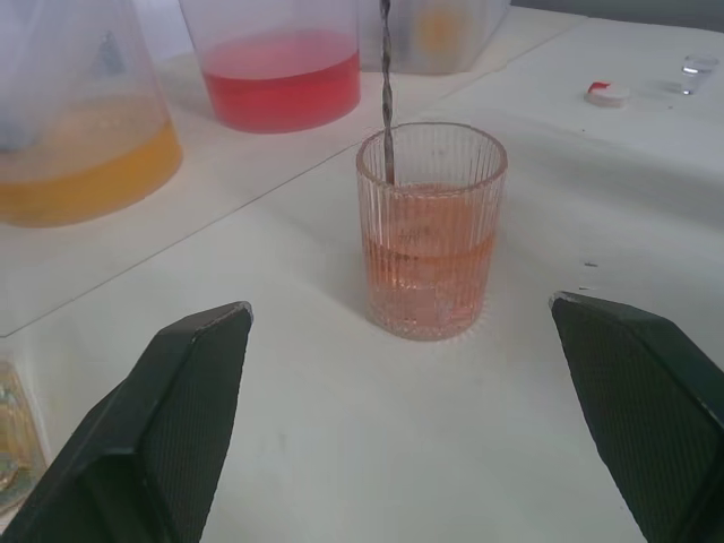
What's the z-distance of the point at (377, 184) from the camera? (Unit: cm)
19 cm
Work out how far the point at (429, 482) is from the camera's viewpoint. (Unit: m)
0.19 m
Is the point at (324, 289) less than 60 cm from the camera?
Yes
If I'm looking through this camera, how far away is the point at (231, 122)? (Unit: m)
0.44 m
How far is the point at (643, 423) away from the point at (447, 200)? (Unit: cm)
12 cm
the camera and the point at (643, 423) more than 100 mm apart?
No
